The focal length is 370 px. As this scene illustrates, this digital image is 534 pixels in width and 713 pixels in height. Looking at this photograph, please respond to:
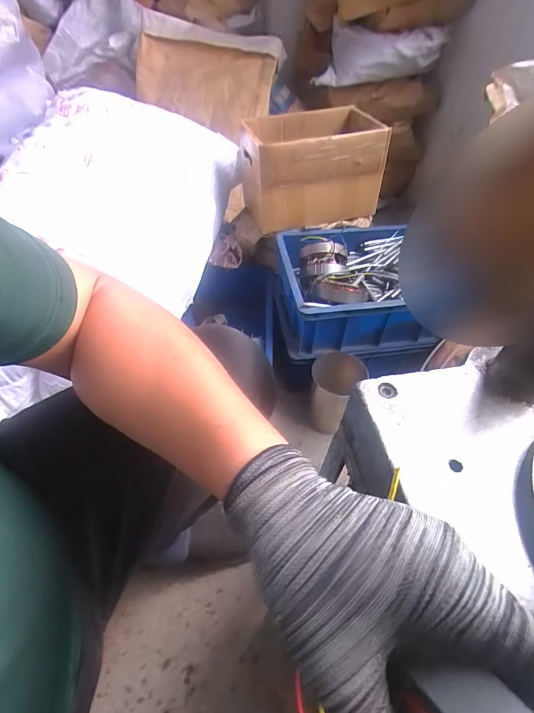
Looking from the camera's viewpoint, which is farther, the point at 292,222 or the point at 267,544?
the point at 292,222

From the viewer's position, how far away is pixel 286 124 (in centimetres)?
91.5

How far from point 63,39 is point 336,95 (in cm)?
106.2

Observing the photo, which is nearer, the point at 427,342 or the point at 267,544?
the point at 267,544

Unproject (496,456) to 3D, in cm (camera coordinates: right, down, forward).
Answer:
(23.1, 10.1, 37.6)

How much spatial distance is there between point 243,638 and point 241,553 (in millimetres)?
127

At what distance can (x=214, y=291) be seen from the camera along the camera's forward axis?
1030 mm

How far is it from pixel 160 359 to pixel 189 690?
612 mm

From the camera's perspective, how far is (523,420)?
407 millimetres

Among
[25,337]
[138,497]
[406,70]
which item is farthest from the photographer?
[406,70]

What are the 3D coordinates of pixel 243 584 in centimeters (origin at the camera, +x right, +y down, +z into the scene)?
(-4.3, 41.5, 68.0)

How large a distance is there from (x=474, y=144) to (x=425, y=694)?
1.697 metres

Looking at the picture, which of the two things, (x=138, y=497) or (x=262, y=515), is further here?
(x=138, y=497)

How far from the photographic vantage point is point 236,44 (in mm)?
1278

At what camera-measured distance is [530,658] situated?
0.450 ft

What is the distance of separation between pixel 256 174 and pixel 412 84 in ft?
2.951

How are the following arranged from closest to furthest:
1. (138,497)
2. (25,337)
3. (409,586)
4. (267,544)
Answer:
(409,586) → (267,544) → (25,337) → (138,497)

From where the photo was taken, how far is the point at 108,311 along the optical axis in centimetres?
29.4

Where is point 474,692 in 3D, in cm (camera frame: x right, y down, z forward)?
(7.9, 12.7, 14.1)

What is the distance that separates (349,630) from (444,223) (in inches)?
74.24

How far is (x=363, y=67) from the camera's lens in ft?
3.933

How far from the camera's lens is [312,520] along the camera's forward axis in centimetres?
18.5

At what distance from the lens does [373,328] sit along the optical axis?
84.0 cm
